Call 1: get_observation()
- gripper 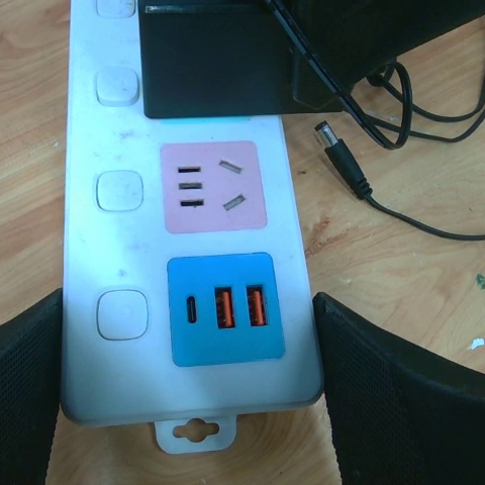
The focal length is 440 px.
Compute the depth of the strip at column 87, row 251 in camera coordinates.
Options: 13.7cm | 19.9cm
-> 13.7cm
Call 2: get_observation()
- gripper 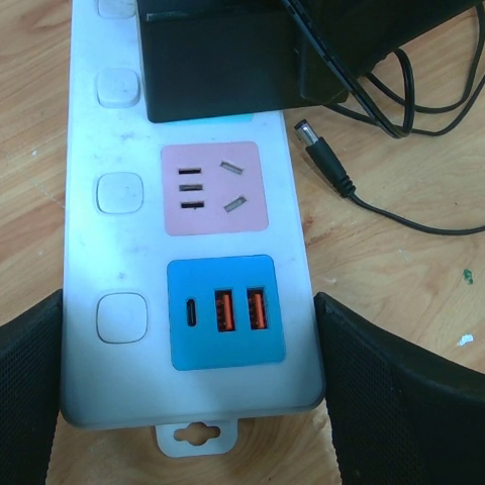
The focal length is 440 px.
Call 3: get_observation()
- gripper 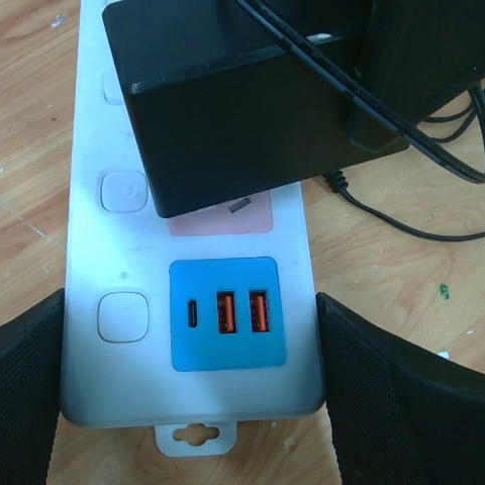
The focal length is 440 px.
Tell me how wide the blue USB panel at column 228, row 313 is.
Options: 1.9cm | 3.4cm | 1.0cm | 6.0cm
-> 3.4cm
